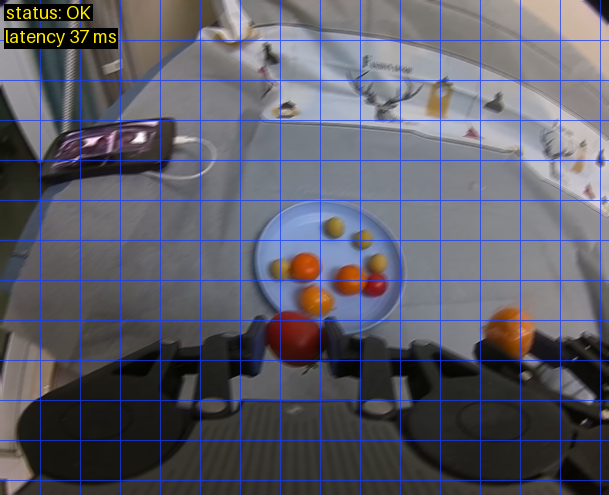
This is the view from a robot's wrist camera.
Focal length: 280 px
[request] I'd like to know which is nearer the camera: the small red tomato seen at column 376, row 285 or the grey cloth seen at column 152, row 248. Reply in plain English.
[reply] The grey cloth, it seems.
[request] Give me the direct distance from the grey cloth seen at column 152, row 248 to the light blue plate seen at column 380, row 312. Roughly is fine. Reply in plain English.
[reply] Roughly 11 inches in a straight line.
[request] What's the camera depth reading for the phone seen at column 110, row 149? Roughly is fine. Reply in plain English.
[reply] Roughly 9 inches from the viewpoint.
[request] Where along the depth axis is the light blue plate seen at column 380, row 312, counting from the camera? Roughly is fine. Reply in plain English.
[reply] That's 13 inches.
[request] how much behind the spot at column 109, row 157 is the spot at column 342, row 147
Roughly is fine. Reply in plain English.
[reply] About 12 inches further away.
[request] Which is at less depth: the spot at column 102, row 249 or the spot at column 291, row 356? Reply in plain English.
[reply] It looks like the spot at column 291, row 356 is nearer.
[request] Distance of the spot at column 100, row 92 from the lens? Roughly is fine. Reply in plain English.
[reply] Close to 23 inches.
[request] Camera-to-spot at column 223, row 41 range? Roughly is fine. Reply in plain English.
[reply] Depth: 15 inches.
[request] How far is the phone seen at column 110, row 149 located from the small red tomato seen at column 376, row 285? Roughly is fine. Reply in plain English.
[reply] I'd say 14 inches.
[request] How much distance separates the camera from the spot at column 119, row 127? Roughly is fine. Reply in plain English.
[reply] It's roughly 10 inches from the lens.
